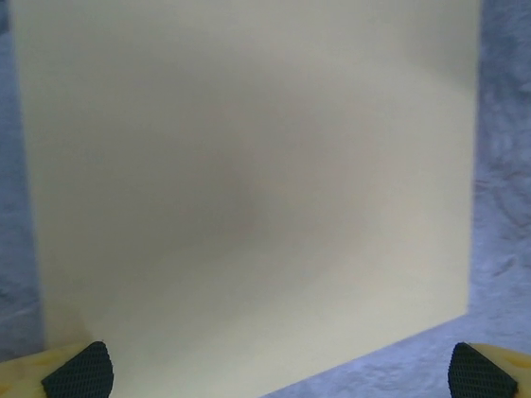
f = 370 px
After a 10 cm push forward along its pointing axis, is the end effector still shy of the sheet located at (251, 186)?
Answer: No.
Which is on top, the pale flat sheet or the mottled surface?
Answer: The pale flat sheet is on top of the mottled surface.
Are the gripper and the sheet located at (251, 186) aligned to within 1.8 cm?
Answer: No.
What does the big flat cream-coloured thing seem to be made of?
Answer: It looks like paper or thin card.
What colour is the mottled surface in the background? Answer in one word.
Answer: Blue
